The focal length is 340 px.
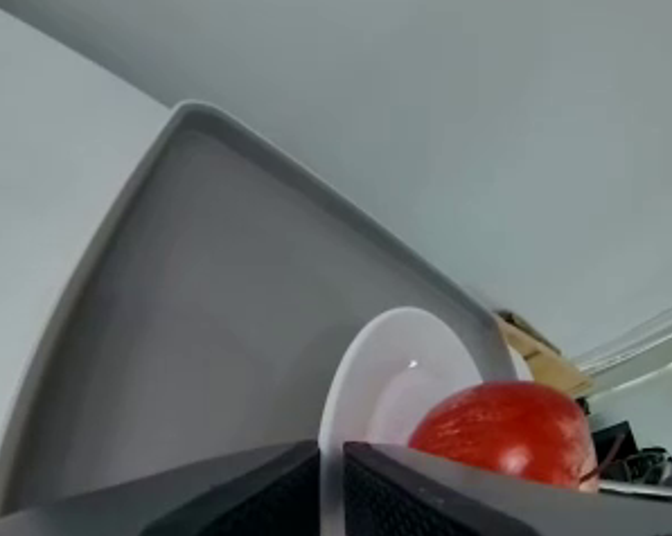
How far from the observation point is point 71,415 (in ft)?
0.262

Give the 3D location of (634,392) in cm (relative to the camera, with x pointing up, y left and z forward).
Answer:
(-149.5, -370.8, 326.9)

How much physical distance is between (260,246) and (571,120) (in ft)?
1.414

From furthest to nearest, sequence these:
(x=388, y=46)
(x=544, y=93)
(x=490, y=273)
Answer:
(x=490, y=273) → (x=544, y=93) → (x=388, y=46)

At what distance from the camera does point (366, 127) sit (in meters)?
0.367

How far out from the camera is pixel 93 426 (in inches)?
3.31

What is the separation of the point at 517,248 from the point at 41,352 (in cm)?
65.7

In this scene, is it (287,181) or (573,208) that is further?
(573,208)

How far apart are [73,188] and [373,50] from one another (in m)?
0.288

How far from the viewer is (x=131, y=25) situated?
0.248m

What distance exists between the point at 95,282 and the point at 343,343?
5.19 inches

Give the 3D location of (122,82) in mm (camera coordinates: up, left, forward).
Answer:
(127, 141, 190)

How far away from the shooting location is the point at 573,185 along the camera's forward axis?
1.521 ft

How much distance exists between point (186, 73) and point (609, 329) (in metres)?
1.429

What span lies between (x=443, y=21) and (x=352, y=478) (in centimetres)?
36.7

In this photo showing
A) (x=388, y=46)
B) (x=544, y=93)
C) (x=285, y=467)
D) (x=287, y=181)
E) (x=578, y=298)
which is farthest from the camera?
(x=578, y=298)

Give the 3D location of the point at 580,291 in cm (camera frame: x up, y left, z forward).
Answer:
(-5.3, -61.5, 75.2)

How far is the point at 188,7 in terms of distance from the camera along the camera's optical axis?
248mm

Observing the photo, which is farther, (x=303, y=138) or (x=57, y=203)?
(x=303, y=138)

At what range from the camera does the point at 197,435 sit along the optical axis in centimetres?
10.8

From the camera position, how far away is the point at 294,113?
0.345m

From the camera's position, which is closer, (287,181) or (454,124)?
(287,181)

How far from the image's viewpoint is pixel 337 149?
386mm
